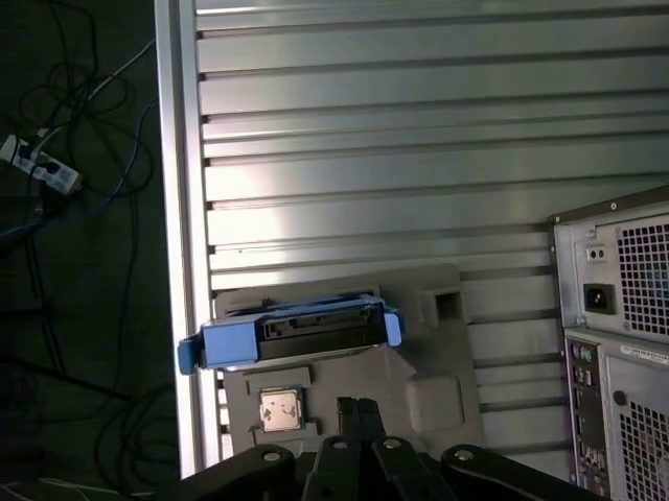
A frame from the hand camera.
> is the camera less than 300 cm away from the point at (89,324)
yes
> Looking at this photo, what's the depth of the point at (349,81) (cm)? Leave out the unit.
37.9
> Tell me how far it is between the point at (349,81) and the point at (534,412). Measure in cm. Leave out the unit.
34.6
